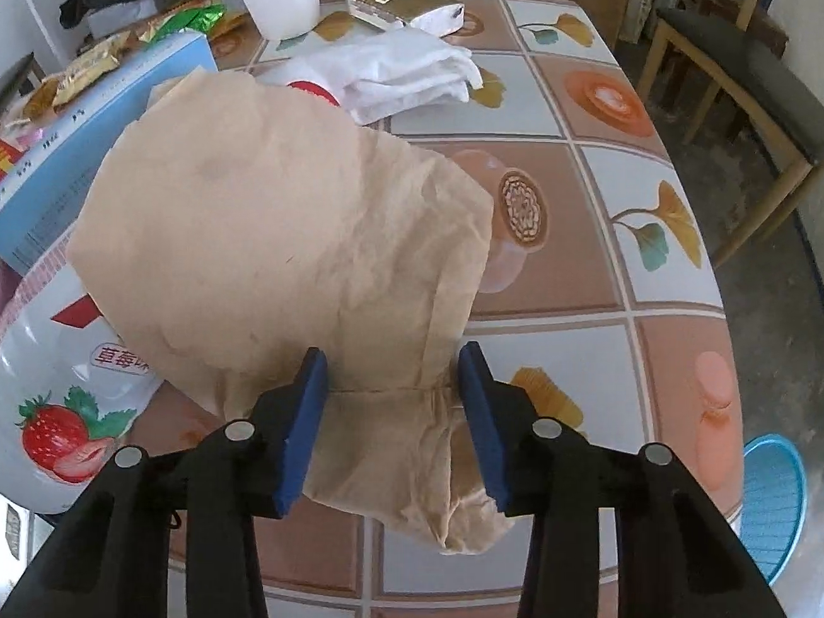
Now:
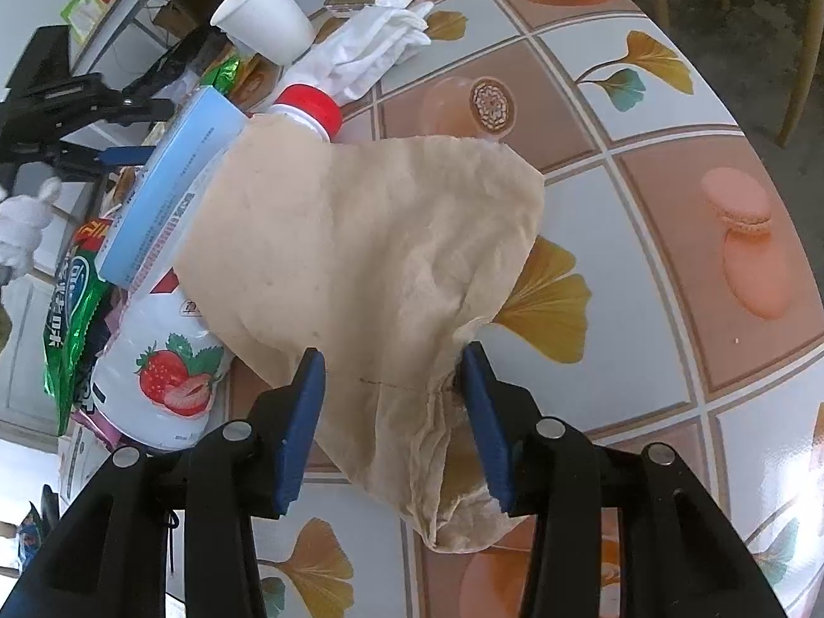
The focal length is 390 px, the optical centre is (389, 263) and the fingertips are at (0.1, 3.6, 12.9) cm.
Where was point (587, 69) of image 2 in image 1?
[624, 209]
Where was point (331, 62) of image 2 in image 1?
[356, 74]
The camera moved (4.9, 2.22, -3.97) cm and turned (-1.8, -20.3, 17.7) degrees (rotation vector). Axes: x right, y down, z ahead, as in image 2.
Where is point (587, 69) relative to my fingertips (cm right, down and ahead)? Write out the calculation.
Match in image 1: (624, 209)
Lens distortion: significant, but it mostly cancels in the depth
Corrected for the turn = (624, 209) rotated by (1.8, 20.3, -17.7) degrees = (832, 54)
Parallax in x = 832 - 587 = 245 px
Pixels from centre = 832 - 389 = 443 px
Depth = (focal length * move right - pixels from centre * move ahead) / parallax = (390 * 4.9 - 443 * (-3.97)) / 245 = (1911 - (-1758.71)) / 245 = 3669.71 / 245 = 15.0 cm
Right of the camera ≈ 9.4 cm
Down from the camera ≈ -9.2 cm
From the fingertips = (right, down, depth) - fingertips = (9.4, -9.2, 15.0) - (0.1, 3.6, 12.9) = (9.3, -12.8, 2.1) cm
If I closed now, would that point be between the fingertips? no
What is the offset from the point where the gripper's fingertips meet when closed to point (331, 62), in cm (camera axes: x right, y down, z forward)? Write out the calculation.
Match in image 1: (356, 74)
Lens distortion: significant, but it mostly cancels in the depth
Corrected for the turn = (356, 74) rotated by (1.8, 20.3, -17.7) degrees = (435, 55)
Parallax in x = 435 - 331 = 104 px
Pixels from centre = 435 - 389 = 46 px
Depth = (focal length * move right - pixels from centre * move ahead) / parallax = (390 * 4.9 - 46 * (-3.97)) / 104 = (1911 - (-182.62)) / 104 = 2093.62 / 104 = 20.1 cm
Right of the camera ≈ -3.3 cm
Down from the camera ≈ -11.5 cm
From the fingertips = (right, down, depth) - fingertips = (-3.3, -11.5, 20.1) - (0.1, 3.6, 12.9) = (-3.4, -15.1, 7.2) cm
If I closed now, would that point be between the fingertips? no
